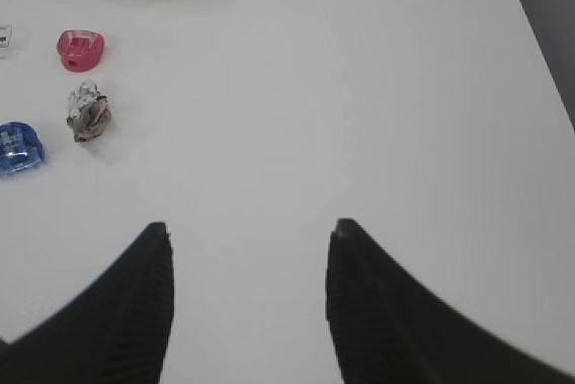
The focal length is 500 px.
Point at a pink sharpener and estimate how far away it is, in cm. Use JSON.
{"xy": [81, 48], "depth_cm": 44.0}
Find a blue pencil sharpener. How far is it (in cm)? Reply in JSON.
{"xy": [15, 150], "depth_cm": 37.5}
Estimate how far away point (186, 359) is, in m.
0.31
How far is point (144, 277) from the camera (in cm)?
9.0
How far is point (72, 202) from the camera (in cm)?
37.0
